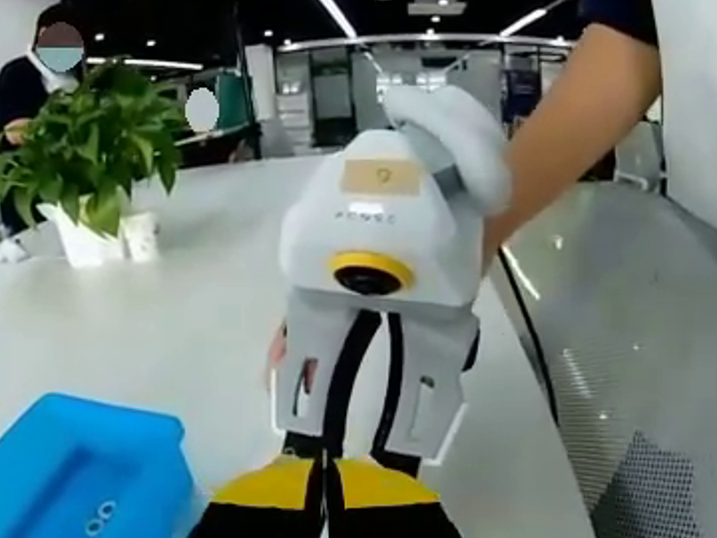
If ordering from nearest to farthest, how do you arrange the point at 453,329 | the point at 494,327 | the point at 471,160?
the point at 471,160 < the point at 453,329 < the point at 494,327

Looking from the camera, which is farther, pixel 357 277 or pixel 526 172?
pixel 526 172

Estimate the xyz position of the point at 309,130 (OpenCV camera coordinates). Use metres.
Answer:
(-0.602, -1.769, 5.134)

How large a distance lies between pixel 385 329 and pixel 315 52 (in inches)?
206.53

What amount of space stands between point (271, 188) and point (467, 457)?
1.002 m

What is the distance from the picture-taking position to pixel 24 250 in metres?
0.711

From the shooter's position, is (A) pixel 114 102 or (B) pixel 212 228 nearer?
(A) pixel 114 102

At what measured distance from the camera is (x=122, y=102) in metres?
0.549

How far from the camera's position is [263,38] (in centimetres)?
474.2

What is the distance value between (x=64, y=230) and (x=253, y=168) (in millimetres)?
1016

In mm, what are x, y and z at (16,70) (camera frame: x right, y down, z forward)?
(-1073, -648, 895)

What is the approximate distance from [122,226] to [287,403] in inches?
22.58

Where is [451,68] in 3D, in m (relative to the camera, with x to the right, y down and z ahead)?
(1.261, -2.614, 4.990)

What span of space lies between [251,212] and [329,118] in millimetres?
4564

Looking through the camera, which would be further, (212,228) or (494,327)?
(212,228)

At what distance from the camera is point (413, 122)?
0.147 meters

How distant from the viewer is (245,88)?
1.724 metres

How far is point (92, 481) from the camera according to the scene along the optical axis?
0.705 feet

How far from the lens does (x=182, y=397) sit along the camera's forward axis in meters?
0.312

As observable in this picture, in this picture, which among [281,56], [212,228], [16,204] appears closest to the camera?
[16,204]

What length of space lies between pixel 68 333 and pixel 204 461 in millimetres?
291

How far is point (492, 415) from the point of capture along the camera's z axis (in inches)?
11.08

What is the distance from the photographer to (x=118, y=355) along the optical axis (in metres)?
0.366
